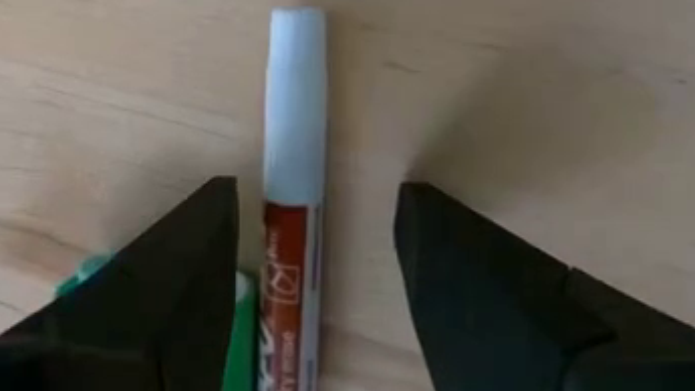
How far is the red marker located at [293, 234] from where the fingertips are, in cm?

1.1 centimetres

